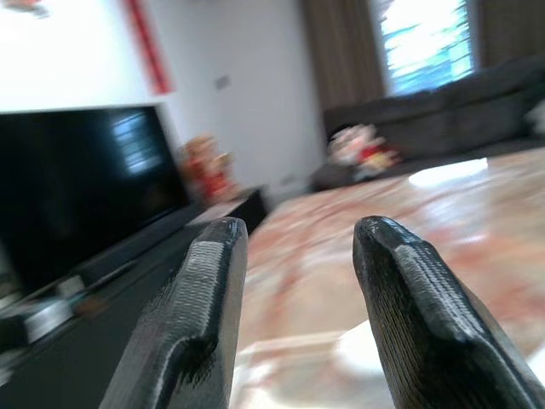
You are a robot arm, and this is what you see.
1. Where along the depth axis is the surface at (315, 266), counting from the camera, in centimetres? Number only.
53.8
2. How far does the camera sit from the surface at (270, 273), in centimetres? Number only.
55.5
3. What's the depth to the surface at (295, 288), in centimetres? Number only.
48.6
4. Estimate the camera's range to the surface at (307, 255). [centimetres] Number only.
59.2
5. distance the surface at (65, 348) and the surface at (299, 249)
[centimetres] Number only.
67.6
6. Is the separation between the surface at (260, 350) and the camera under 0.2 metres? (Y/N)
N
